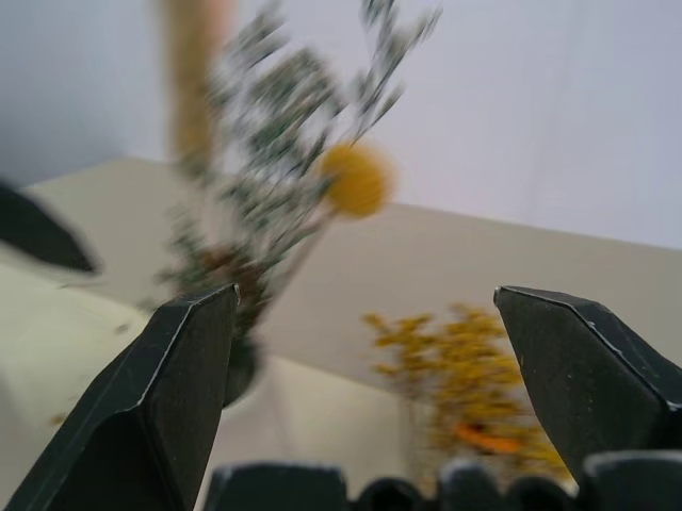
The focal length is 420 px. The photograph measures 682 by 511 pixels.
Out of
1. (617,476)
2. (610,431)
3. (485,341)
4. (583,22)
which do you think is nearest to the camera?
(617,476)

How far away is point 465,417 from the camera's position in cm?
24.7

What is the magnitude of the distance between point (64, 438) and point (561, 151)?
2.031 feet

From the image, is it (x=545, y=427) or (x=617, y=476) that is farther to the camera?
(x=545, y=427)

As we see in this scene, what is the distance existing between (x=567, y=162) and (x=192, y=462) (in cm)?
60.9

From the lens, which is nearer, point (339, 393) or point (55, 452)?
point (55, 452)

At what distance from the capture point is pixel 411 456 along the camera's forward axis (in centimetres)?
28.2

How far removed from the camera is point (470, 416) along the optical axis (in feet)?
0.802

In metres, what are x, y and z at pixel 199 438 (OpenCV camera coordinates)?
(-0.024, 0.032, 0.072)

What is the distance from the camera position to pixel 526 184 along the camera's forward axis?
1.928 feet

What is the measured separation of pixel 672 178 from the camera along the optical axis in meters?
0.512

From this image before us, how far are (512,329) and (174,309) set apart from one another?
0.242ft

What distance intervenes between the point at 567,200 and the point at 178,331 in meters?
0.618

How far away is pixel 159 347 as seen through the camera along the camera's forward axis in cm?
6.6

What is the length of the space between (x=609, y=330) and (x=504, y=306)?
0.032m

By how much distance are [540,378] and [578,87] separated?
1.801 ft

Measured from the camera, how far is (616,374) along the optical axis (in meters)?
0.064

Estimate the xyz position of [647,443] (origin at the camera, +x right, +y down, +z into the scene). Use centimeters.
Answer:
(4.5, 2.7, 6.0)

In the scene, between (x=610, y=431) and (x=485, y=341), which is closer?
(x=610, y=431)

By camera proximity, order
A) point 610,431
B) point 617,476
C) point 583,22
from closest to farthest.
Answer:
point 617,476 < point 610,431 < point 583,22

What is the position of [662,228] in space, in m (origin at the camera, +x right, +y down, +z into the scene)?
(0.426, -0.034, 0.541)

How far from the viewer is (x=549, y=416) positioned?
81 mm

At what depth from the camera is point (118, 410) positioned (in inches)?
2.23
